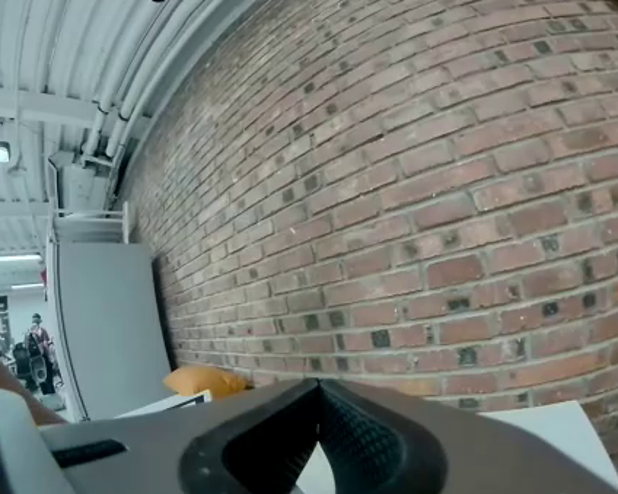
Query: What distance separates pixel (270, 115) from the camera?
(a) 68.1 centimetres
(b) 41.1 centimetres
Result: a
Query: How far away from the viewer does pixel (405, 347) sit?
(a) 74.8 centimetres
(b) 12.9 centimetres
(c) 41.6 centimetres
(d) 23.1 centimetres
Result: c
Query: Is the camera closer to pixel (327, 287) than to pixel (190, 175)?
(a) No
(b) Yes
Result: b
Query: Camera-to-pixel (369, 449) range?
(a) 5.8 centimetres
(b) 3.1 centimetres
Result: a
